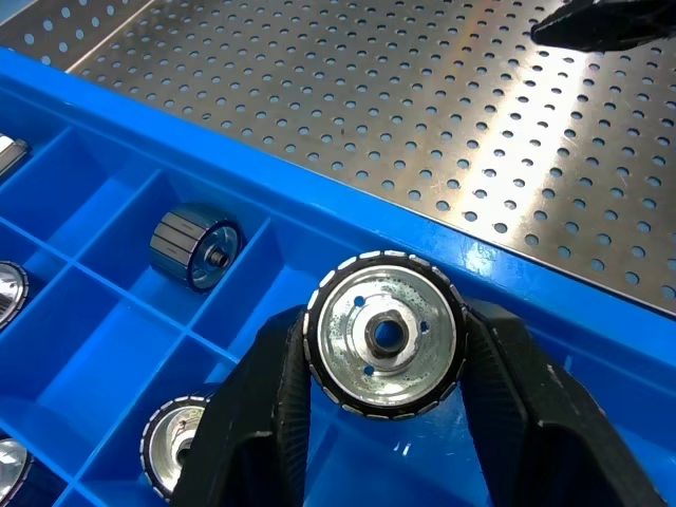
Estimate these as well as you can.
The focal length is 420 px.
**Question:** Which has the lower depth value, the steel tray at x=506, y=116 or point x=64, y=374?
1: the steel tray at x=506, y=116
2: point x=64, y=374
**Answer:** 2

**Question:** Which has the lower depth value, point x=44, y=251 or point x=519, y=120?
1: point x=44, y=251
2: point x=519, y=120
**Answer:** 1

**Question:** Which has the lower depth value, point x=27, y=83 or point x=155, y=77?
1: point x=27, y=83
2: point x=155, y=77
**Answer:** 1

**Question:** point x=149, y=121 further than 12 centimeters from cam
1: No
2: Yes
**Answer:** 2

